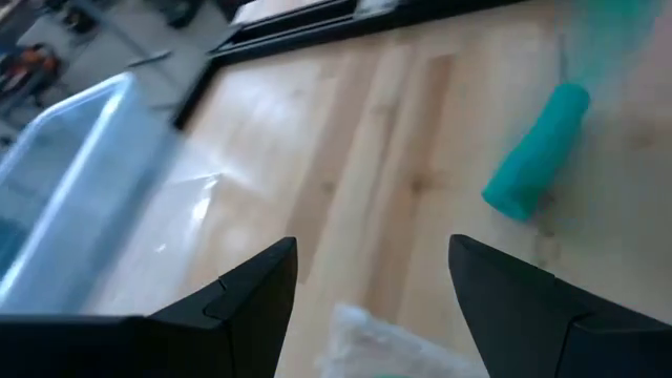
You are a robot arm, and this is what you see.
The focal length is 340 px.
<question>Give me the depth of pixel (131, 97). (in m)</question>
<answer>0.318 m</answer>
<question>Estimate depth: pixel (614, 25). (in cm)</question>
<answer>28.3 cm</answer>
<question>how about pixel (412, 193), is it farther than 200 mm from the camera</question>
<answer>yes</answer>
